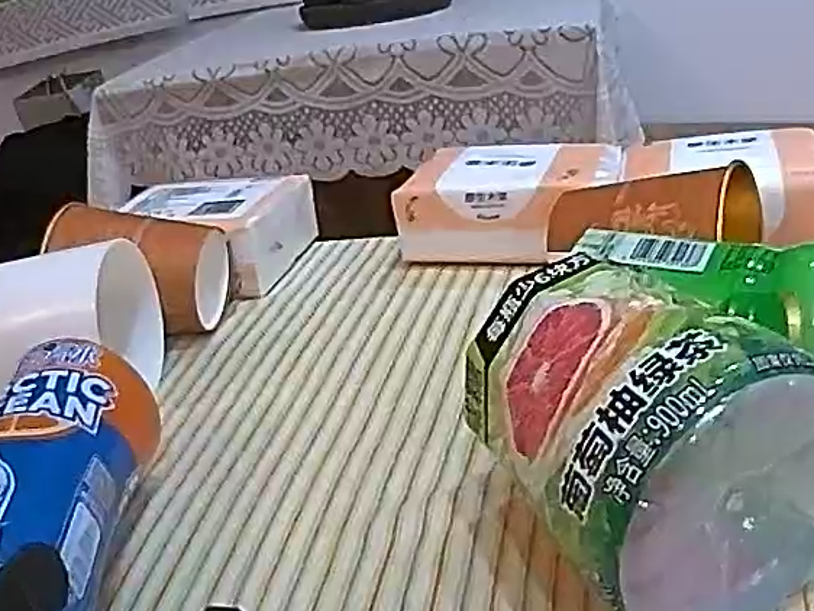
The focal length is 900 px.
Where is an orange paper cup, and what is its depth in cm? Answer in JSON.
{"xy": [711, 203], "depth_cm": 36.4}
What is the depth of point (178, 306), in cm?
41.2
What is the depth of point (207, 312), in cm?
42.7
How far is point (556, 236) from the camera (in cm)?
40.4
